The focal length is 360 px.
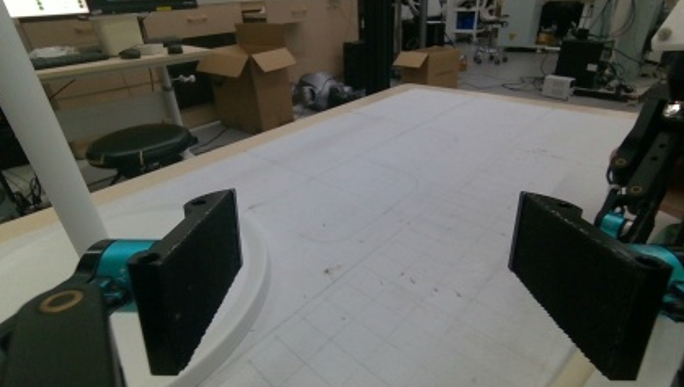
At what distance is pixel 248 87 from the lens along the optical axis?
7.560 ft

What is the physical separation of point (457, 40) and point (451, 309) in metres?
5.810

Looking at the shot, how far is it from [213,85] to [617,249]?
282.4 centimetres

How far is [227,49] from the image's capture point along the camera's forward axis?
8.003ft

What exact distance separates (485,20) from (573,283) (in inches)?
228.82

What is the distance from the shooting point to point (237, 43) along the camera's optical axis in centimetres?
276.5

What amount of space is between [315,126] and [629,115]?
45.7cm

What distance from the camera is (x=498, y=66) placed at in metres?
4.237

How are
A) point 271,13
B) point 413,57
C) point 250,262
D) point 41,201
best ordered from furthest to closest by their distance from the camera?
point 413,57
point 271,13
point 41,201
point 250,262

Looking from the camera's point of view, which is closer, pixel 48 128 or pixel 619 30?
pixel 48 128

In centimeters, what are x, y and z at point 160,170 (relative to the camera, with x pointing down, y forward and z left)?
(-2.7, 42.0, 21.6)

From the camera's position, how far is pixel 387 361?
0.188 meters

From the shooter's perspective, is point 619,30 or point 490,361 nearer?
point 490,361

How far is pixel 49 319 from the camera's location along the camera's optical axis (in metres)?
0.053

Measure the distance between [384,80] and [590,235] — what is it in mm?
1537

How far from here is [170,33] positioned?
2403mm

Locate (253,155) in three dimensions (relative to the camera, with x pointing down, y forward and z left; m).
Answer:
(-0.047, 0.442, 0.110)

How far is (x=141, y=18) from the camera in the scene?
156.4 centimetres

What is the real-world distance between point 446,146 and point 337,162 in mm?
140

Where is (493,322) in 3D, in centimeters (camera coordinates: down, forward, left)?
(7.5, 20.7, -8.9)

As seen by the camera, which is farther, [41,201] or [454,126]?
[41,201]

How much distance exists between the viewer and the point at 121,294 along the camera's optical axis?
7.1 cm

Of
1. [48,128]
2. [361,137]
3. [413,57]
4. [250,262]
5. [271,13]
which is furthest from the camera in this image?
[413,57]
